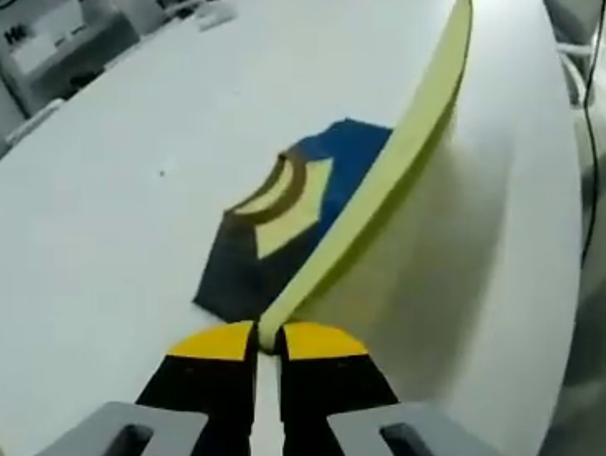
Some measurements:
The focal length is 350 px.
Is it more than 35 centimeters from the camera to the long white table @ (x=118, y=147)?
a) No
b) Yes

b)

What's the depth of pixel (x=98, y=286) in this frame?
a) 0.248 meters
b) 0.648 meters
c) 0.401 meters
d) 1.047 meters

c)

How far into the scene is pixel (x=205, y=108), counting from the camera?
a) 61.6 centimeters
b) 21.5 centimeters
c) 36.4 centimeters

a)

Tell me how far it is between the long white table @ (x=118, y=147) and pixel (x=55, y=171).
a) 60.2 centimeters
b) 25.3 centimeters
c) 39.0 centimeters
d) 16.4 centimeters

d)

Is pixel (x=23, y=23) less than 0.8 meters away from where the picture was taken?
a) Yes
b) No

b)

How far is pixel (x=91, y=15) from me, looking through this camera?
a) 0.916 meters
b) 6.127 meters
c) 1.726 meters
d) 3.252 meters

c)

